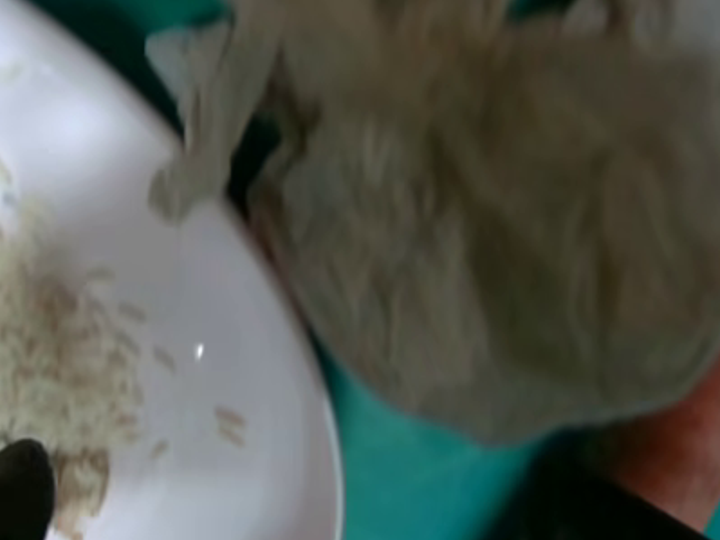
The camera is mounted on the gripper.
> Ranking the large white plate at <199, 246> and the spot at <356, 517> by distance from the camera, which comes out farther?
the spot at <356, 517>
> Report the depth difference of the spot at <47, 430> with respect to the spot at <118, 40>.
2.8 centimeters
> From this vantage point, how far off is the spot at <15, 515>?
7.9 centimeters
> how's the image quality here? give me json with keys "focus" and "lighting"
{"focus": "soft and blurry", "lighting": "fairly dim"}
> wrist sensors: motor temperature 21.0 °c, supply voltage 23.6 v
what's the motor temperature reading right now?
21.0 °c
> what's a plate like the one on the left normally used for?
it's normally used for serving or holding food.
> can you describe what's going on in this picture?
a white plate with a pile of pale grains on it sits at the left, on a green surface. next to it is a big crumpled greyish-brown thing that looks like cloth or a bag, with a reddish object partly showing at the lower right. dark gripper tips poke in along the bottom.
